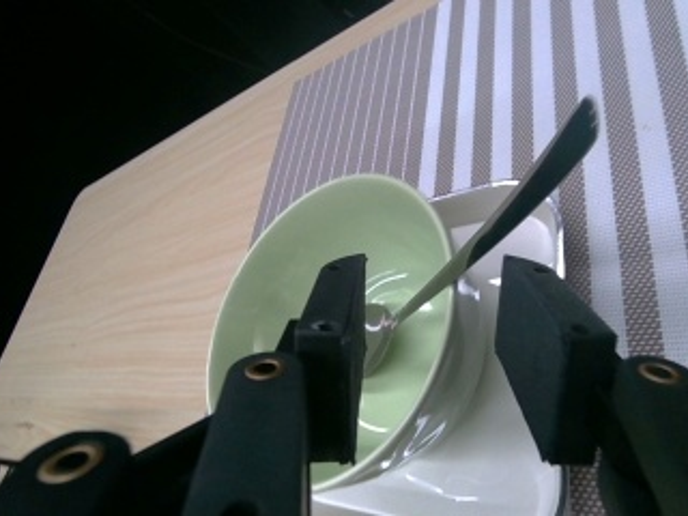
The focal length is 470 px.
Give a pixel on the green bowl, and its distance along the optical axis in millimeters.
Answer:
[287, 271], 223 millimeters

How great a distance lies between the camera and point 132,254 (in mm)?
507

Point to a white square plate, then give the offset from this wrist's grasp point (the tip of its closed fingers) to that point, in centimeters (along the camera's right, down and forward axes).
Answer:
(536, 239), offset (6.6, -1.7, 8.7)

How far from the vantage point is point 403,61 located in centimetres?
33.0

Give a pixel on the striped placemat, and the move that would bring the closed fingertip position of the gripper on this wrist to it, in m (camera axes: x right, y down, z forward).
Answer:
(674, 162), offset (0.113, -0.047, 0.064)

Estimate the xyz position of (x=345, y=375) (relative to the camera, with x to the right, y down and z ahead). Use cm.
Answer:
(0.0, 1.9, 7.7)

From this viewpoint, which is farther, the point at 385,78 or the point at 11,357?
the point at 11,357

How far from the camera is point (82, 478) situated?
0.183ft

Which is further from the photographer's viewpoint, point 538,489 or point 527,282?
point 538,489

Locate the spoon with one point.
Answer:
[491,231]

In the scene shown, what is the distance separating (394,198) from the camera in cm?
18.2

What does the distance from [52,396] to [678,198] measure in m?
0.552

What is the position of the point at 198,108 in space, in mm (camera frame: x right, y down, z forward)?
(-481, -500, 1607)

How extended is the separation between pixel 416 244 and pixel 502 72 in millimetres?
134

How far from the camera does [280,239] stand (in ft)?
0.717

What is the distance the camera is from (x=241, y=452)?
0.181 ft

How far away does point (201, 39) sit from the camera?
1.505 metres

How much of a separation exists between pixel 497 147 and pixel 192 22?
58.96 inches

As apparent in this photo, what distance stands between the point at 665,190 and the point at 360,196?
122 mm

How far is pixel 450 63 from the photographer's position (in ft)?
0.963

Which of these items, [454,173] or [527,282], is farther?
[454,173]
